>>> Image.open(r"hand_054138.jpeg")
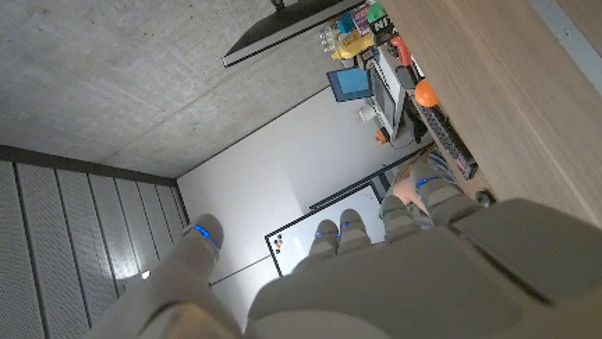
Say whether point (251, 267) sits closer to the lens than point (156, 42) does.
no
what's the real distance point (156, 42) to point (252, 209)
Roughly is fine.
143 cm
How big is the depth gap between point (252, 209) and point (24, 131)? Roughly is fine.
108 cm
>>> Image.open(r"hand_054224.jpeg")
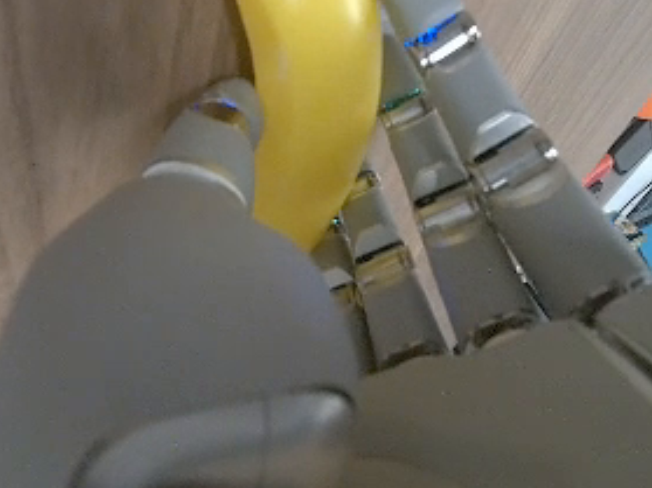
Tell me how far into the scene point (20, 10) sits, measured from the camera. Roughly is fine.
10 cm
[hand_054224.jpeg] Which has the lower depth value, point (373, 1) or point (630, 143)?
point (373, 1)
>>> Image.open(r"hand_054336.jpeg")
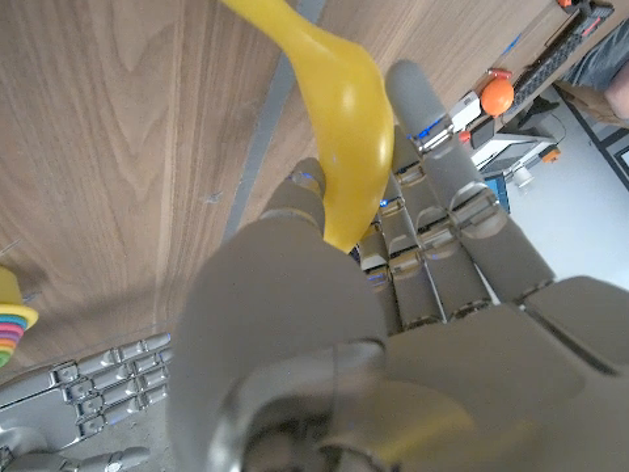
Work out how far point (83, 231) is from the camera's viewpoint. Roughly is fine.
31 cm
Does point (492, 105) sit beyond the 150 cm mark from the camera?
no
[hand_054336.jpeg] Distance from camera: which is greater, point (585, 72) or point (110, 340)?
point (585, 72)
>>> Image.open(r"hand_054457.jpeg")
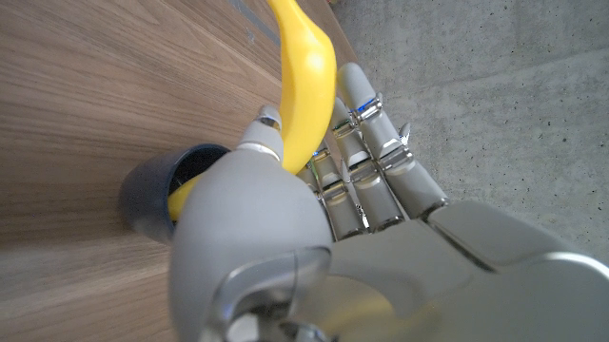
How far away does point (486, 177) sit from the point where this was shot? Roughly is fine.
68 cm
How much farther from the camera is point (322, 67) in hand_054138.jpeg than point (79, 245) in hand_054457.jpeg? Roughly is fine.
199 cm
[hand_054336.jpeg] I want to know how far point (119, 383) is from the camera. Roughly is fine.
41 cm
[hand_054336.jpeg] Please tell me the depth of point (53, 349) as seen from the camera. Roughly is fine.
52 cm
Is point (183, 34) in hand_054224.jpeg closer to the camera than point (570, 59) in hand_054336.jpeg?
yes
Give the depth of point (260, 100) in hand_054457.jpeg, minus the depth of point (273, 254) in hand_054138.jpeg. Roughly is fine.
-173 cm
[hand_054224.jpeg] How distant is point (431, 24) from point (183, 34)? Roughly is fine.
6 cm
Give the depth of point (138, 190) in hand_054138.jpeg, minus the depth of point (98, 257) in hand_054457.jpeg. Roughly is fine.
199 cm
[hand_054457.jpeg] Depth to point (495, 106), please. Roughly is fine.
69 cm
